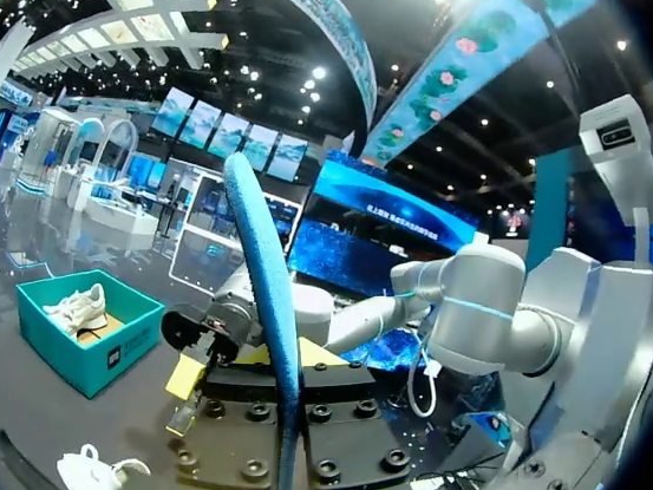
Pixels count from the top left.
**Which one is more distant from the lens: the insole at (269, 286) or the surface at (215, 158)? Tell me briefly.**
It's the surface at (215, 158).

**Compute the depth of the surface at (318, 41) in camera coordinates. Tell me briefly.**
I'd estimate 3.43 m.

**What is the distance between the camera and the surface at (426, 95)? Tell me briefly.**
Roughly 3.86 m.

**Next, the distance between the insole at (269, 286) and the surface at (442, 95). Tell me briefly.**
It comes to 5.10 m.

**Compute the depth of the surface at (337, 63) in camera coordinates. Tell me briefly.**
Looks like 3.86 m.

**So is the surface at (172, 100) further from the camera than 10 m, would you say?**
nope

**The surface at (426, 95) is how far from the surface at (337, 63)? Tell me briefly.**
About 1.80 m apart.

